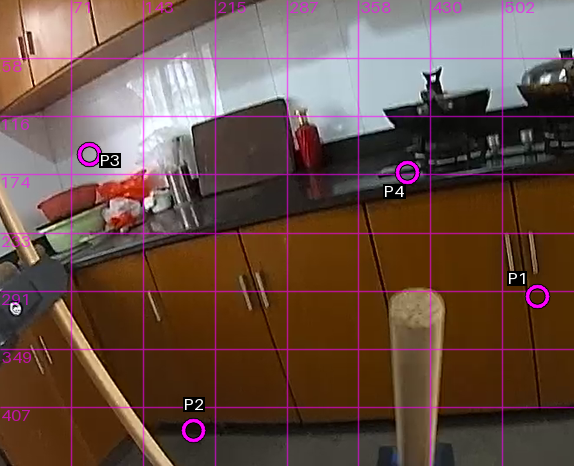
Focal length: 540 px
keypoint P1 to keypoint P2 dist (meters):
1.34
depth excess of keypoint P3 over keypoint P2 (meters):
0.52
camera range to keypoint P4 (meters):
1.39
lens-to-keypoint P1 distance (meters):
1.22
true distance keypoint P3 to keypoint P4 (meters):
1.66
